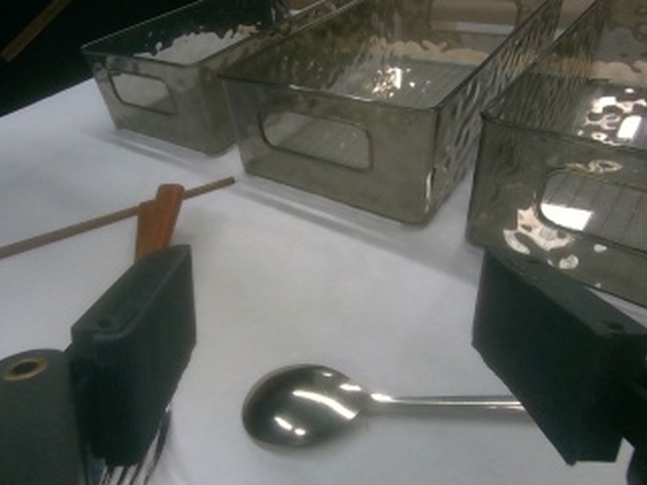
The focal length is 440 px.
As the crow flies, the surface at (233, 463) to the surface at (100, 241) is 186 millimetres.
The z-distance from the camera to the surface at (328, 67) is 401 millimetres.
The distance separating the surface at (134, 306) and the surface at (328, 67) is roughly 375 millimetres.
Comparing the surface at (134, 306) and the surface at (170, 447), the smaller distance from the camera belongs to the surface at (134, 306).
